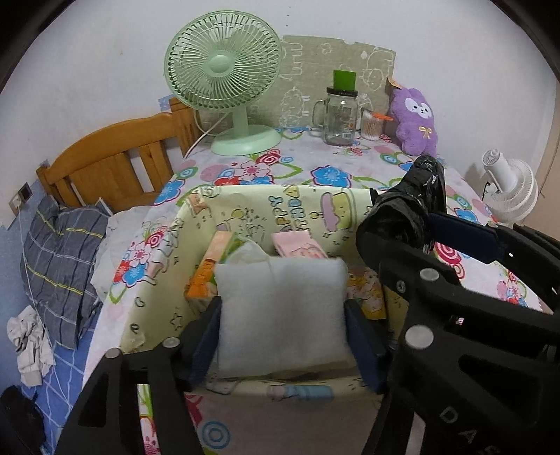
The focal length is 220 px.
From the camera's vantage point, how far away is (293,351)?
0.096 meters

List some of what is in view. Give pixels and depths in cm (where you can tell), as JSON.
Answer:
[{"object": "white fan", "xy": [511, 189]}, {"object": "wooden headboard", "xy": [116, 165], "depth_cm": 56.4}, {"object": "yellow cartoon-print storage box", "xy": [245, 207], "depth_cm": 18.7}, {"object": "white soft pillow", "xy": [280, 315], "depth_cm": 10.3}]

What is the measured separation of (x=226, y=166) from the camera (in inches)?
16.05

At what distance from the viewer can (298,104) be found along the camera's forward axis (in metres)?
0.509

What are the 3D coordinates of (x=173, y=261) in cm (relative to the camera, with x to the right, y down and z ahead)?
(-7.9, 1.2, 14.2)

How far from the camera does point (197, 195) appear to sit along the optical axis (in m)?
0.177

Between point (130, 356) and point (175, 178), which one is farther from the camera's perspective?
point (175, 178)

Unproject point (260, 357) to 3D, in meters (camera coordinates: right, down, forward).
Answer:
(-0.010, 0.054, 0.092)

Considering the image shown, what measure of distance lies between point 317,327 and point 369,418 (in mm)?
127

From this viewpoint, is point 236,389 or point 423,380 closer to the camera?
point 423,380

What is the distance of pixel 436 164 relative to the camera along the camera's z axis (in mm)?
113

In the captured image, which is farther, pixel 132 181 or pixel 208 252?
pixel 132 181

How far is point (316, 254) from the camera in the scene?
17.9 centimetres

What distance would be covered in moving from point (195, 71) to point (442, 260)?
49.0 cm

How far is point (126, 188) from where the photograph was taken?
648mm

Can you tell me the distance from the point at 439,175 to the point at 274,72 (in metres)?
0.352

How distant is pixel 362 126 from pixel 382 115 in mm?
68

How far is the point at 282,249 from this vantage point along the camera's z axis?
0.558 ft
